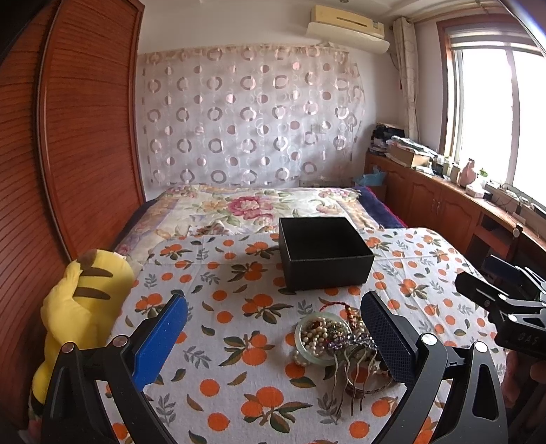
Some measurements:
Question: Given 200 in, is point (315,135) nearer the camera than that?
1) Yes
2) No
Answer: 1

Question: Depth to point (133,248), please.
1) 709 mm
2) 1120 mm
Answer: 1

